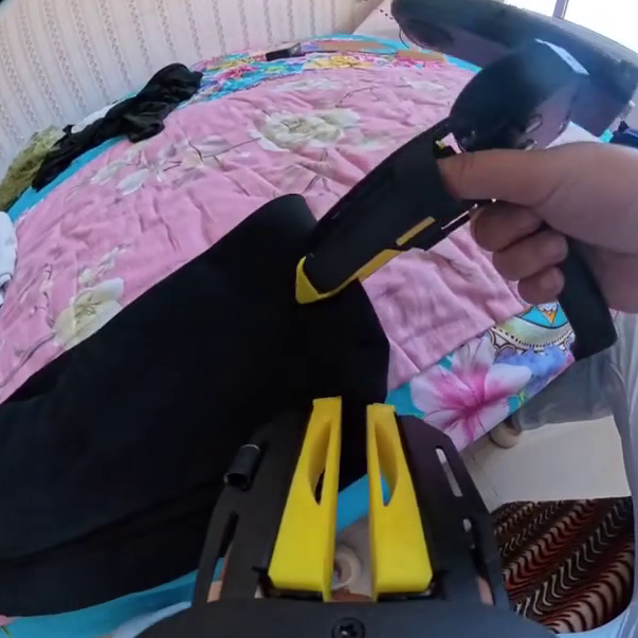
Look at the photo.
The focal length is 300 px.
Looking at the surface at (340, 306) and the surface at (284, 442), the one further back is the surface at (340, 306).
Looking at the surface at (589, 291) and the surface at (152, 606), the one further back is the surface at (152, 606).
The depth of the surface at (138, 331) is 19.4cm.
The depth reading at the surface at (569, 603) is 11.8cm.
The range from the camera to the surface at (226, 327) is 18.7cm.
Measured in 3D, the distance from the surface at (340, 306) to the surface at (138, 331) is 14.1cm.
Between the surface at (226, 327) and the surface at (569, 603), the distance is 38.7cm.
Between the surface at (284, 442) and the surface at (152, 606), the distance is 24.1cm.
